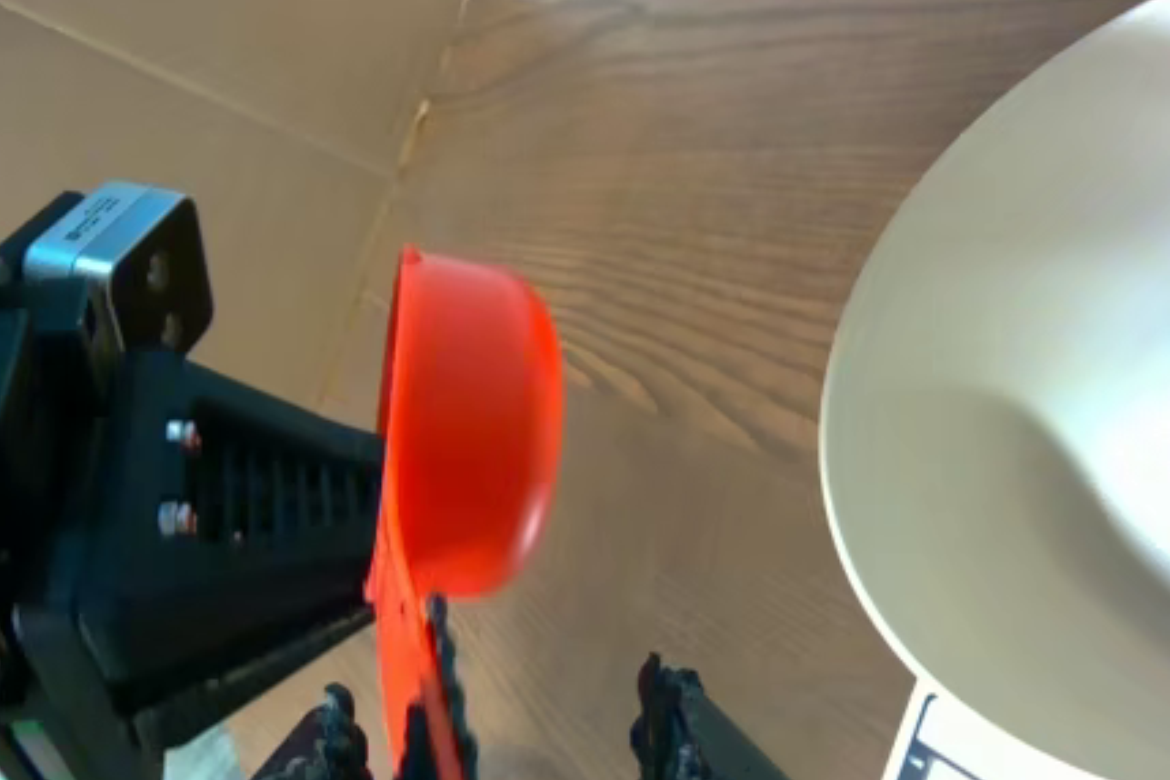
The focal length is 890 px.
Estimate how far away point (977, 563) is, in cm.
23.2
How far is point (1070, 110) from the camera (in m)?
0.205
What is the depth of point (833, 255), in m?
0.384
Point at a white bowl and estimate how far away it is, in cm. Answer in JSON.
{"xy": [1089, 413], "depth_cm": 23.8}
